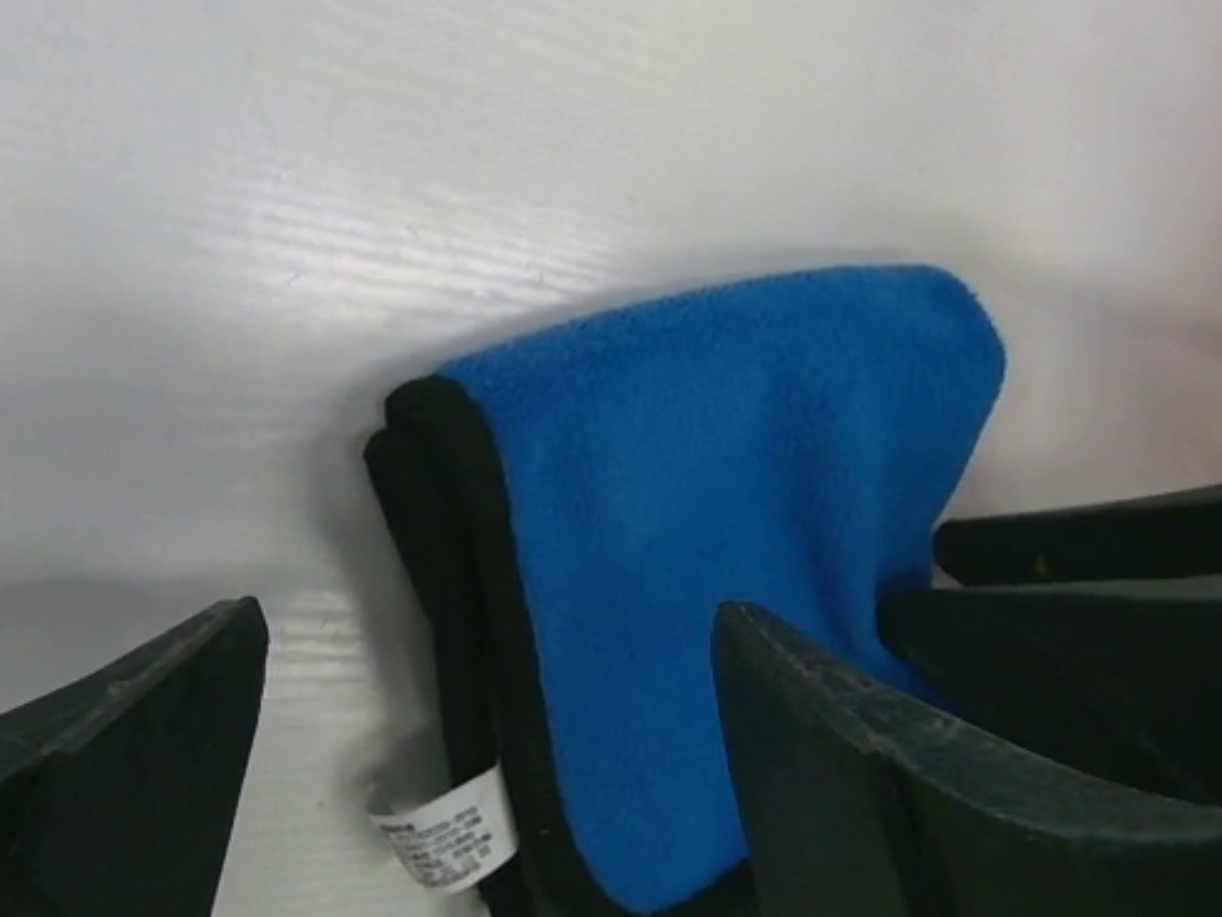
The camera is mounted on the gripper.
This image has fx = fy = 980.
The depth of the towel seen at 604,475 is 18.8 cm.
